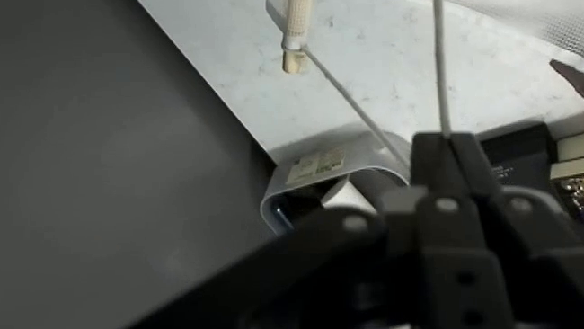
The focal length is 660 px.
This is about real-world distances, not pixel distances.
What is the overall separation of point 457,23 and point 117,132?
0.29 meters

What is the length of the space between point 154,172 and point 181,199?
34 millimetres

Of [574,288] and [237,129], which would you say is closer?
[574,288]

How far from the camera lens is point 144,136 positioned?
563mm

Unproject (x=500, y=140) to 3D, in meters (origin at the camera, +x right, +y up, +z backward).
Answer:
(0.173, 0.020, -0.539)

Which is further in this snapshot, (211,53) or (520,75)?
(211,53)

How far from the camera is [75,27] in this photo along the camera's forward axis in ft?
1.72

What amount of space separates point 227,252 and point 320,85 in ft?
0.59

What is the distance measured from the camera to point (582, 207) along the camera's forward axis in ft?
1.73

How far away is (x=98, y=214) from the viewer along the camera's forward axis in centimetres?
54.6

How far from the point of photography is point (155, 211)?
57.3 cm

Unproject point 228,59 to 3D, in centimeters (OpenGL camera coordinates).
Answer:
(-5.4, 9.1, -56.6)

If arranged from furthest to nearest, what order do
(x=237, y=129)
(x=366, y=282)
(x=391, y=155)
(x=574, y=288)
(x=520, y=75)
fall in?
(x=237, y=129) > (x=391, y=155) > (x=520, y=75) > (x=366, y=282) > (x=574, y=288)

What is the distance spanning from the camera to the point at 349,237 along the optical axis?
0.383 ft

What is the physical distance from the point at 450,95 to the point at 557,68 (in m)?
0.09

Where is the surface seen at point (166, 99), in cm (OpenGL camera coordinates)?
(-10.9, 5.8, -57.7)

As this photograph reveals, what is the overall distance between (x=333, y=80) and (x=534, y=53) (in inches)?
6.30

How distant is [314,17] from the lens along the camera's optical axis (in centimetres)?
51.3

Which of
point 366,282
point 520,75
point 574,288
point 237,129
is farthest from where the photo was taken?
point 237,129

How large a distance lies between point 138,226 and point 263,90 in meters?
0.16

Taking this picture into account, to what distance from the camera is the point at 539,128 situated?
52.5 cm

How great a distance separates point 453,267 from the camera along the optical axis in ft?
0.33
